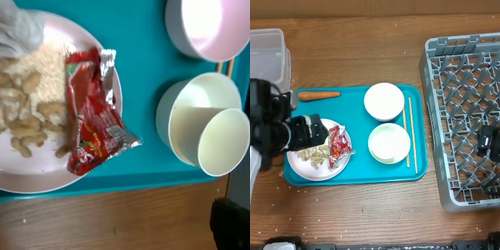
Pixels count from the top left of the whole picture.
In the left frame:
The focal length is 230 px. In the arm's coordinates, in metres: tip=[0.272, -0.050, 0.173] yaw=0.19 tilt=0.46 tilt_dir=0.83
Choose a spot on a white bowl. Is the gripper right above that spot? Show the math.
White bowl: at (180, 114)
Spot straight below the gripper: (47, 130)
Gap right in the picture ≈ 0.154 m
Gap up in the picture ≈ 0.013 m
Picture right, in the arm's axes = (cos(yaw), sin(yaw)) = (cos(0.19), sin(0.19)) = (0.982, 0.189)
Picture up, in the arm's axes = (-sin(yaw), cos(yaw)) = (-0.189, 0.982)
Move = gap right × picture right + gap up × picture up = 0.154 × (0.982, 0.189) + 0.013 × (-0.189, 0.982) = (0.149, 0.042) m
New position = tip + move = (0.272, -0.050) + (0.149, 0.042) = (0.421, -0.008) m
Length of the move = √(0.149² + 0.042²) = 0.155 m
Lined up (within 0.02 m)? 0.155 ≥ 0.02, so no
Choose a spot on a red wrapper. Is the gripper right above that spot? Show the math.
Red wrapper: at (93, 112)
Spot straight below the gripper: (47, 130)
Gap right in the picture ≈ 0.046 m
Gap up in the picture ≈ 0.021 m
Picture right, in the arm's axes = (cos(yaw), sin(yaw)) = (cos(0.19), sin(0.19)) = (0.982, 0.189)
Picture up, in the arm's axes = (-sin(yaw), cos(yaw)) = (-0.189, 0.982)
Move = gap right × picture right + gap up × picture up = 0.046 × (0.982, 0.189) + 0.021 × (-0.189, 0.982) = (0.041, 0.029) m
New position = tip + move = (0.272, -0.050) + (0.041, 0.029) = (0.313, -0.021) m
Length of the move = √(0.041² + 0.029²) = 0.050 m
Lined up (within 0.02 m)? 0.050 ≥ 0.02, so no
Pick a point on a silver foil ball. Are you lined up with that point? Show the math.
Silver foil ball: at (7, 31)
Spot straight below the gripper: (47, 130)
Gap right in the picture ≈ -0.033 m
Gap up in the picture ≈ 0.092 m
Picture right, in the arm's axes = (cos(yaw), sin(yaw)) = (cos(0.19), sin(0.19)) = (0.982, 0.189)
Picture up, in the arm's axes = (-sin(yaw), cos(yaw)) = (-0.189, 0.982)
Move = gap right × picture right + gap up × picture up = -0.033 × (0.982, 0.189) + 0.092 × (-0.189, 0.982) = (-0.050, 0.084) m
New position = tip + move = (0.272, -0.050) + (-0.050, 0.084) = (0.222, 0.034) m
Length of the move = √((-0.050)² + 0.084²) = 0.098 m
Lined up (within 0.02 m)? 0.098 ≥ 0.02, so no
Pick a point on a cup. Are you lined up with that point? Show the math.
Cup: at (225, 142)
Spot straight below the gripper: (47, 130)
Gap right in the picture ≈ 0.195 m
Gap up in the picture ≈ -0.016 m
Picture right, in the arm's axes = (cos(yaw), sin(yaw)) = (cos(0.19), sin(0.19)) = (0.982, 0.189)
Picture up, in the arm's axes = (-sin(yaw), cos(yaw)) = (-0.189, 0.982)
Move = gap right × picture right + gap up × picture up = 0.195 × (0.982, 0.189) + (-0.016) × (-0.189, 0.982) = (0.195, 0.021) m
New position = tip + move = (0.272, -0.050) + (0.195, 0.021) = (0.467, -0.029) m
Length of the move = √(0.195² + 0.021²) = 0.196 m
Lined up (within 0.02 m)? 0.196 ≥ 0.02, so no
